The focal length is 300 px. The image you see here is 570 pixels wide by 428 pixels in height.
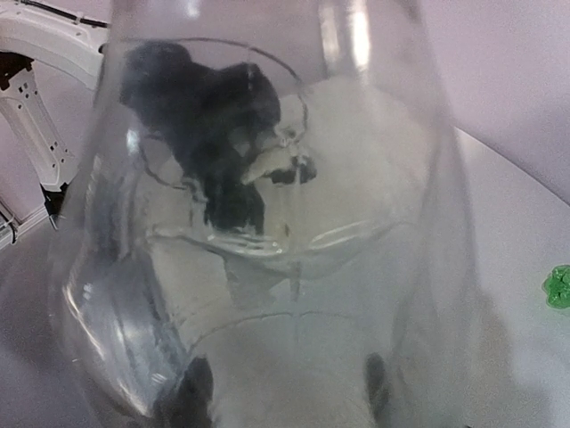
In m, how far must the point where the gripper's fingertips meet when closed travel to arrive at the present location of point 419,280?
0.374

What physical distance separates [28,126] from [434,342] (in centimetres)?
62.9

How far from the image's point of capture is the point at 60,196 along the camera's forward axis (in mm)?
399

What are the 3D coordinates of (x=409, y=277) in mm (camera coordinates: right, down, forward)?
(181, 95, 416)

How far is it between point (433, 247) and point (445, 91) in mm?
396

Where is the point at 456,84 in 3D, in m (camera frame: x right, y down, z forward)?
(0.380, -0.287, 0.564)

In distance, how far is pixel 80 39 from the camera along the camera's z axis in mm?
207

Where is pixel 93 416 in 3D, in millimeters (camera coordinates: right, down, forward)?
(-265, 278, 291)

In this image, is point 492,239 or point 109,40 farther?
point 492,239

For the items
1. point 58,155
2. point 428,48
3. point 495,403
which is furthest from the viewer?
point 428,48

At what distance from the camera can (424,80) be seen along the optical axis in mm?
620

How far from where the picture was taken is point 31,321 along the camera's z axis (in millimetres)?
395

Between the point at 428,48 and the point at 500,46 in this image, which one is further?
the point at 428,48

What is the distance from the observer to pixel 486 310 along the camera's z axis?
1.120 feet

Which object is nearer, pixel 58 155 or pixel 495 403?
pixel 495 403

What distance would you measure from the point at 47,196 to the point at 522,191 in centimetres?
85.5

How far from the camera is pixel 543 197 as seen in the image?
0.450 m

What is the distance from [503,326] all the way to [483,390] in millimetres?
96

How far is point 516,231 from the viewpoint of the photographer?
414mm

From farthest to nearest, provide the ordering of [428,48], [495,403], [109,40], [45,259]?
[428,48]
[45,259]
[495,403]
[109,40]

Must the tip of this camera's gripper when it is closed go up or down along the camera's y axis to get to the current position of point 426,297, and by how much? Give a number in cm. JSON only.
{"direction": "down", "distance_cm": 6.6}

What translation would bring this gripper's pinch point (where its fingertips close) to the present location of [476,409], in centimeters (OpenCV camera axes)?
(22.7, 18.3, 16.8)

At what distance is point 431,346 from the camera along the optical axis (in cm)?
33.2

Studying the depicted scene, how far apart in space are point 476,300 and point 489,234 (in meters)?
0.128

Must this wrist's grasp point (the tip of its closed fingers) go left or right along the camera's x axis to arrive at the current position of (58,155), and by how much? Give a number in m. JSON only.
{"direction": "left", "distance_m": 0.354}

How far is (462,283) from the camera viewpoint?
0.378 metres

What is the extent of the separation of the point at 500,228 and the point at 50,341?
0.781 metres
